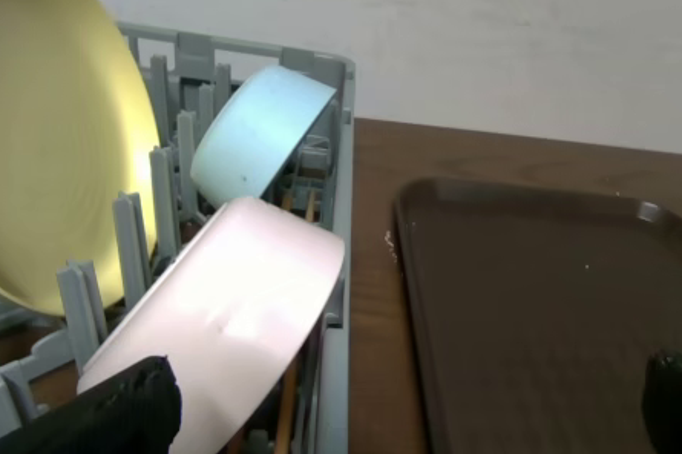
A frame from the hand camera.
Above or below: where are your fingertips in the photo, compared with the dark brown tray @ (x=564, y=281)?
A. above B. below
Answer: B
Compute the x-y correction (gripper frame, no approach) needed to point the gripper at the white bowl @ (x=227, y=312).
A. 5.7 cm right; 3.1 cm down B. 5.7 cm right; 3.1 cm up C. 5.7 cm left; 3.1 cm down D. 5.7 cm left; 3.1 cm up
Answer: C
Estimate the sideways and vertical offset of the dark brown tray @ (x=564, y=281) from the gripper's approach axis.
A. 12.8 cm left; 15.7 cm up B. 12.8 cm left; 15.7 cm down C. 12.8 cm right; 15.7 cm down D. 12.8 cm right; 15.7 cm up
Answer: C
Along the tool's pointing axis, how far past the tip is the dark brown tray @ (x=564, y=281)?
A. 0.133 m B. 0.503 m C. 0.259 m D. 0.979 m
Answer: C
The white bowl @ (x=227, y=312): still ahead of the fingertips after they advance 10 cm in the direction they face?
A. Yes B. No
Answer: B
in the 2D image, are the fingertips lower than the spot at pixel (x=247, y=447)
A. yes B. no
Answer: B
